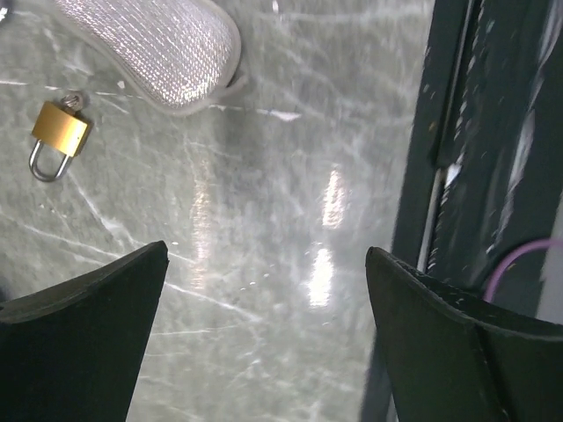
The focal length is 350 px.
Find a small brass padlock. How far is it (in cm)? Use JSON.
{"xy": [59, 129], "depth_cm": 27.7}
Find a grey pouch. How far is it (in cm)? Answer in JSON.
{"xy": [174, 48], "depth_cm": 26.7}
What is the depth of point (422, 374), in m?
0.090
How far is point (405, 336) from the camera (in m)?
0.102
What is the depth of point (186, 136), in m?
0.296
